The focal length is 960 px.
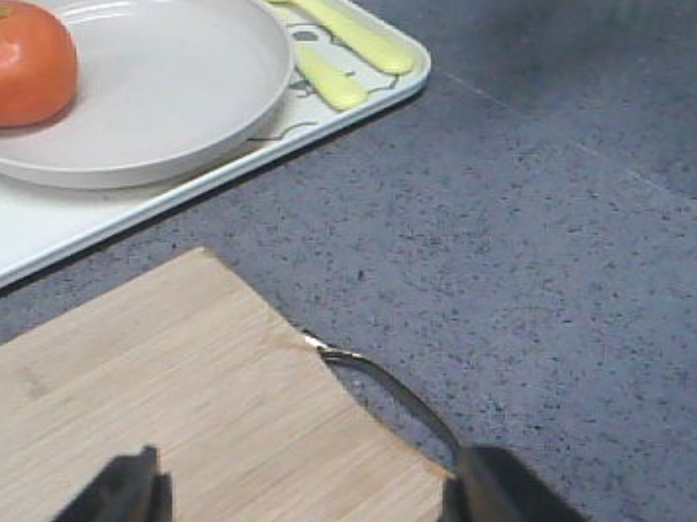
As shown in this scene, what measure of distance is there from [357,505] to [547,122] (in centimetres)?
27.7

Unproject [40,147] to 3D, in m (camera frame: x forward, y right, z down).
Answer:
(0.499, -0.162, -0.059)

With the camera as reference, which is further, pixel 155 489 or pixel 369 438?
pixel 369 438

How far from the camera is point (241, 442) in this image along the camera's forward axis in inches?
13.80

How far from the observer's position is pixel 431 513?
0.330m

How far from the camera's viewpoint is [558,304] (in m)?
0.429

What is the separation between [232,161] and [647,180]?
0.210 meters

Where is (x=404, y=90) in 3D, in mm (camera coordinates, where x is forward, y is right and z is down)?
(531, 30, -93)

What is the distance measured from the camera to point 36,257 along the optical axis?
0.424m

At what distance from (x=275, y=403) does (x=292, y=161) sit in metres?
0.176

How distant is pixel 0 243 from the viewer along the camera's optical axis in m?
0.447

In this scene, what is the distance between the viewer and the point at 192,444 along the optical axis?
0.349m

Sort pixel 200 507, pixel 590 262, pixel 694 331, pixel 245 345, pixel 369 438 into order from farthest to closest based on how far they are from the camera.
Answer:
pixel 590 262 → pixel 694 331 → pixel 245 345 → pixel 369 438 → pixel 200 507

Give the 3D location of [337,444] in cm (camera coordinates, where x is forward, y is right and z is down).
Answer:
(35.0, -0.4, 6.8)

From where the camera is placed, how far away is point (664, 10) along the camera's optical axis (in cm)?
62.2

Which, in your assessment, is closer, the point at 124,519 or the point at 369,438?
the point at 124,519

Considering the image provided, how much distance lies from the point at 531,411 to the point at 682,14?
345 millimetres

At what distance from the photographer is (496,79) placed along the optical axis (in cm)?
56.3

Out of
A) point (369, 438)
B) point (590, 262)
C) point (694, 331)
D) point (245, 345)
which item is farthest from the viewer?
point (590, 262)

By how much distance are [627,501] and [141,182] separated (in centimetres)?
26.4

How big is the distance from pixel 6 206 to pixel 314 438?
21.4cm

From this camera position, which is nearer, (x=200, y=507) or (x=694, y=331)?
(x=200, y=507)

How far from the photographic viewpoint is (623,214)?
0.473 m
